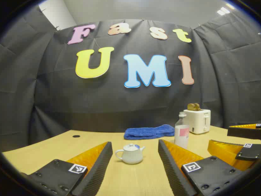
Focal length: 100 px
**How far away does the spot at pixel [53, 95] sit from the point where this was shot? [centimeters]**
About 72.1 cm

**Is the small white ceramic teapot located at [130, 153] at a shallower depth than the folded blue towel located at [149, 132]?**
Yes

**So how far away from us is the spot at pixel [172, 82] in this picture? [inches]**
About 30.0 in

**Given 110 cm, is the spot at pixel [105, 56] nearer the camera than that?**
Yes

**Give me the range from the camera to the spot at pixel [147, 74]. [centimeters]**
About 76.1 cm

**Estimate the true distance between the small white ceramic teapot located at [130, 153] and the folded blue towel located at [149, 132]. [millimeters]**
About 320 mm

